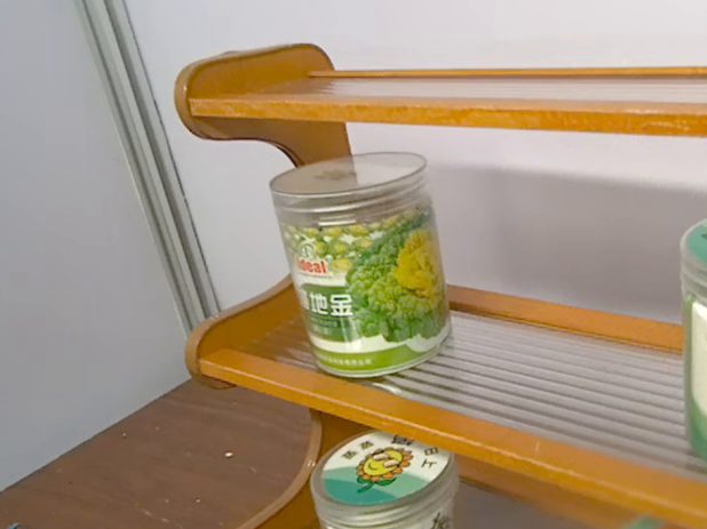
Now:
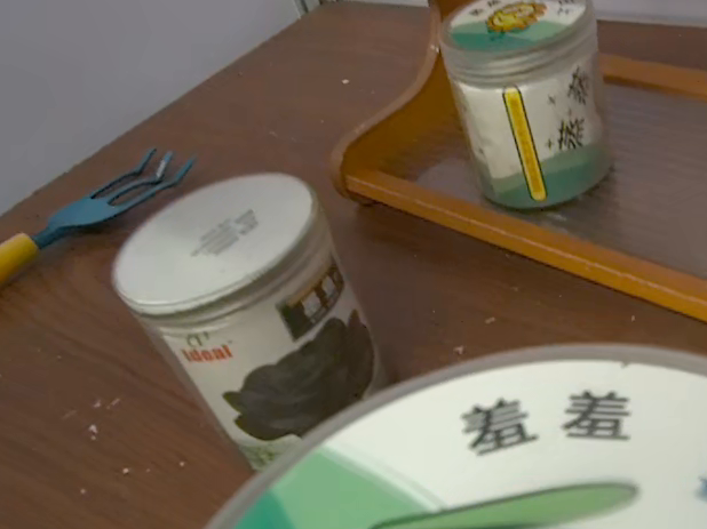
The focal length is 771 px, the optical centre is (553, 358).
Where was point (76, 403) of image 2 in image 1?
out of view
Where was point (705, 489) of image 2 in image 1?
out of view
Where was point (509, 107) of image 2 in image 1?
out of view
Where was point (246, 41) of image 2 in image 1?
[135, 395]
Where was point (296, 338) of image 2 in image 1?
out of view
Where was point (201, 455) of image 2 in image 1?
out of view
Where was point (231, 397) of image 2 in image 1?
out of view
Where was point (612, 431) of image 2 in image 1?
out of view
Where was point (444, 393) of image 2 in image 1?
moved
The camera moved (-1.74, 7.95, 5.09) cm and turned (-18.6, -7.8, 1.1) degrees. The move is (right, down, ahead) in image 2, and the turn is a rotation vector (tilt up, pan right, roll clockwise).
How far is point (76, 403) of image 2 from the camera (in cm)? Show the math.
Same point in image 1: out of view, so can't triangulate
Depth by eye ≈ 43.0 cm
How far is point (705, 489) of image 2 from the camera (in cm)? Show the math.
Same point in image 1: out of view, so can't triangulate
Depth by eye ≈ 9.4 cm
